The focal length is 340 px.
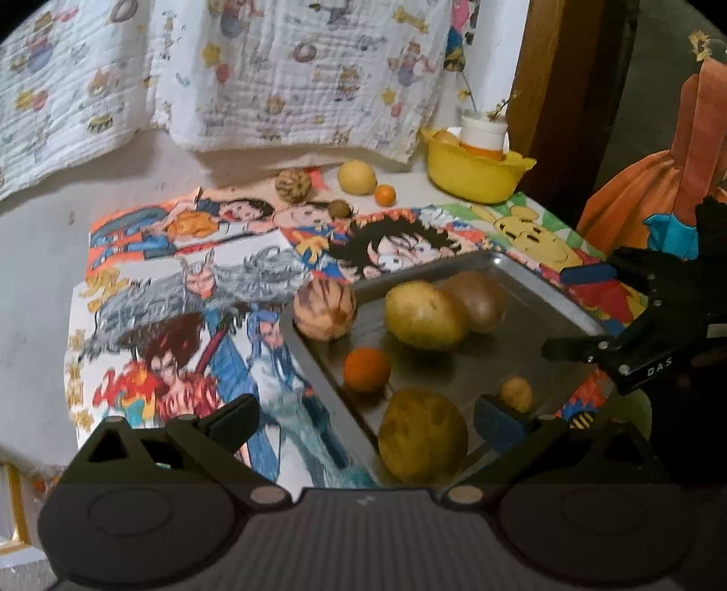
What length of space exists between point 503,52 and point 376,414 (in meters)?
0.755

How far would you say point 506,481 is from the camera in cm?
6.2

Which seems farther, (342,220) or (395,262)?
(342,220)

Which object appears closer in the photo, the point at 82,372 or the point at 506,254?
the point at 82,372

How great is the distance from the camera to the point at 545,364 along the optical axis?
28.6cm

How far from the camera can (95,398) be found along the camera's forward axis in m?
0.179

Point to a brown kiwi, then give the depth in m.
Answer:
[477, 296], 0.278 m

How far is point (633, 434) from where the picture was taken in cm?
6.9

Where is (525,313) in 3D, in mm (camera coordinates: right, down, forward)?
(172, -2, 340)

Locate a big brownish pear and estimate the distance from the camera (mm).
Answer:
[423, 437], 163 mm

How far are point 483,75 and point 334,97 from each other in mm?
381

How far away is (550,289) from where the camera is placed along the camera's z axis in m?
0.358

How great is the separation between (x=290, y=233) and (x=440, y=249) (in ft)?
0.614

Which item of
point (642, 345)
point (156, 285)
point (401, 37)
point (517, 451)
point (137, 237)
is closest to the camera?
point (517, 451)

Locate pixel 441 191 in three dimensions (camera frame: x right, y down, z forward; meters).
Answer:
(0.138, -0.229, 0.586)

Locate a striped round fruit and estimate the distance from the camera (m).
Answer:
[324, 303], 0.249 m

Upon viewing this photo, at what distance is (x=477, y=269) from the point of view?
393mm

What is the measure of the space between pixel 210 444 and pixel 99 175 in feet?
1.508

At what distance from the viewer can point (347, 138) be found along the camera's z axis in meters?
0.490

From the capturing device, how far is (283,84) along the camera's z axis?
374 millimetres

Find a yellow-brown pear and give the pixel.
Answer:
[425,314]

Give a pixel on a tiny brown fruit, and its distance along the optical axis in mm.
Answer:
[516,393], 226 mm
